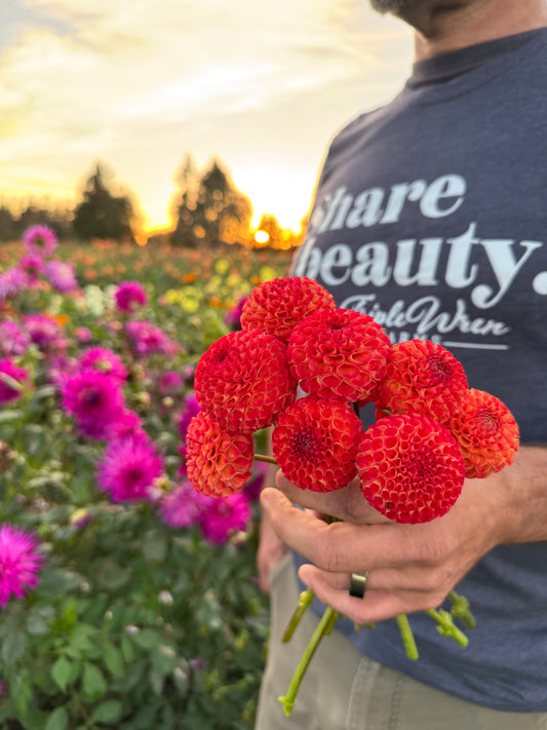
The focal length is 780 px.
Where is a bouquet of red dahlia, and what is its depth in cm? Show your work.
Pixel: (330, 422)
Opposite edges: (210, 348), (487, 474)
Size in the image = sqrt((487 - 210)^2 + (474 - 348)^2) = 304 px
Physical size ≈ 15.1 cm
Distance from the camera = focal length * physical size / size in the image = 780 * 15.1 / 304 = 38.7 cm
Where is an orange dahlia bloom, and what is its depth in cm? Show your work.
Pixel: (409, 468)
Opposite edges: (377, 422), (443, 513)
Size in the image = sqrt((443 - 377)^2 + (513 - 422)^2) = 112 px
Physical size ≈ 5.4 cm
Distance from the camera = focal length * physical size / size in the image = 780 * 5.4 / 112 = 37.6 cm
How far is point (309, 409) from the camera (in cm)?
38.4
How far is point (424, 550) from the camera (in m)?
0.43
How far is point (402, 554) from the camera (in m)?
0.43
